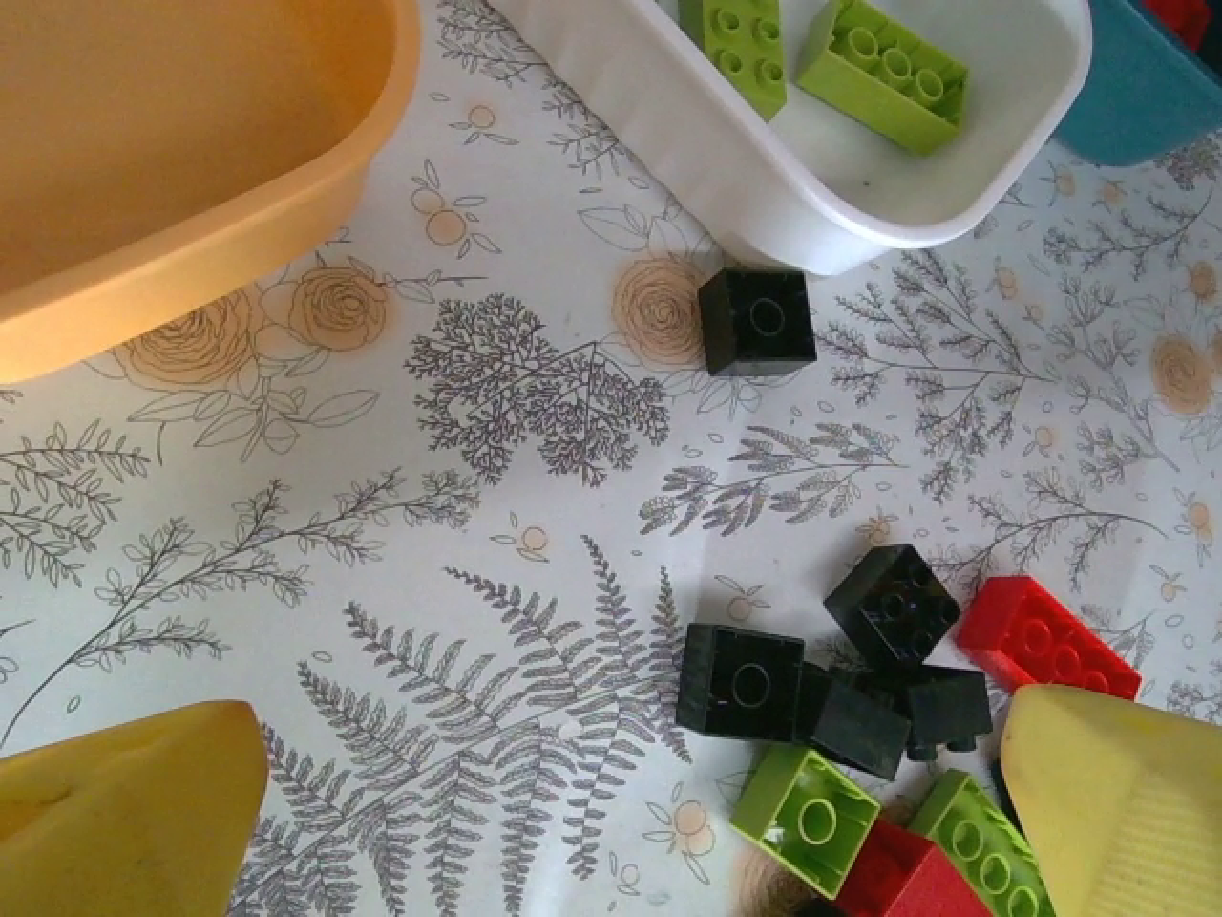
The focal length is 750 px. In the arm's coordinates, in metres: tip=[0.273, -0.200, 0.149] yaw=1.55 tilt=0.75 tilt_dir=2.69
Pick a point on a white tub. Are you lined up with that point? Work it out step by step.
White tub: pixel (659, 106)
Spot straight below the gripper: (465, 672)
Error right in the image ≈ 0.046 m
Error up in the image ≈ 0.166 m
Image right, in the arm's axes = (cos(yaw), sin(yaw)) = (cos(1.55), sin(1.55)) = (0.021, 1.000)
Image up, in the arm's axes = (-sin(yaw), cos(yaw)) = (-1.000, 0.021)
Move = error right × image right + error up × image up = 0.046 × (0.021, 1.000) + 0.166 × (-1.000, 0.021) = (-0.165, 0.049) m
Goal = tip + move = (0.273, -0.200) + (-0.165, 0.049) = (0.108, -0.151) m
Distance to move = √((-0.165)² + 0.049²) = 0.172 m
Lined up (within 0.02 m)? 0.172 ≥ 0.02, so no
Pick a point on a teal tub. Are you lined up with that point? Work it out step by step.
Teal tub: pixel (1146, 96)
Spot straight below the gripper: (465, 672)
Error right in the image ≈ 0.254 m
Error up in the image ≈ 0.216 m
Image right, in the arm's axes = (cos(yaw), sin(yaw)) = (cos(1.55), sin(1.55)) = (0.021, 1.000)
Image up, in the arm's axes = (-sin(yaw), cos(yaw)) = (-1.000, 0.021)
Move = error right × image right + error up × image up = 0.254 × (0.021, 1.000) + 0.216 × (-1.000, 0.021) = (-0.211, 0.259) m
Goal = tip + move = (0.273, -0.200) + (-0.211, 0.259) = (0.062, 0.059) m
Distance to move = √((-0.211)² + 0.259²) = 0.334 m
Lined up (within 0.02 m)? 0.334 ≥ 0.02, so no
